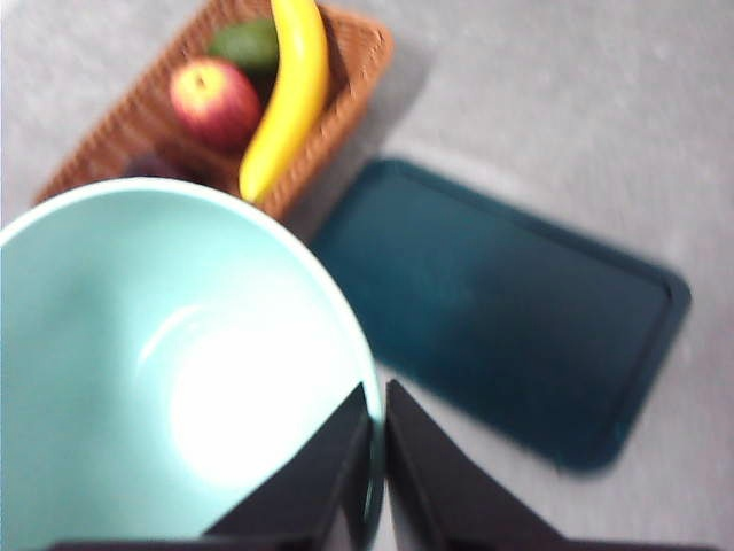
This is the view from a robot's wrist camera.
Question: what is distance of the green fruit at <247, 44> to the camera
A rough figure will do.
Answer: 45 cm

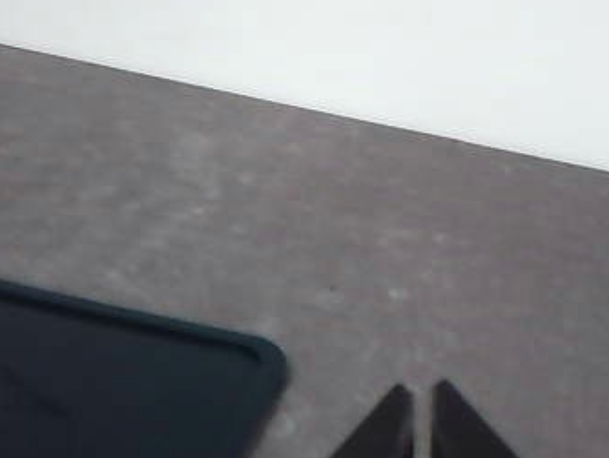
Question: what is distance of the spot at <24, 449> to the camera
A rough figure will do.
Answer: 37 cm

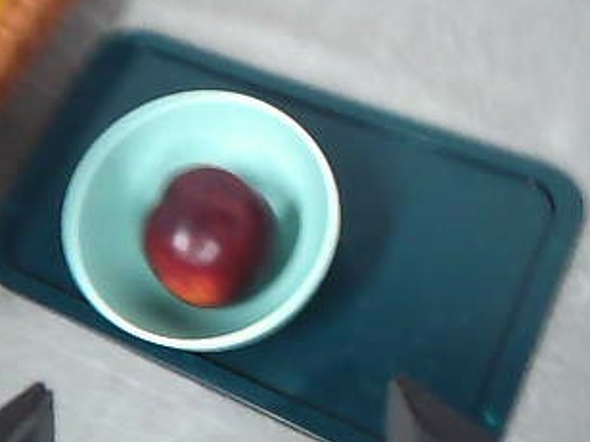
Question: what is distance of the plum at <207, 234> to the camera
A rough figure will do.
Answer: 37 cm

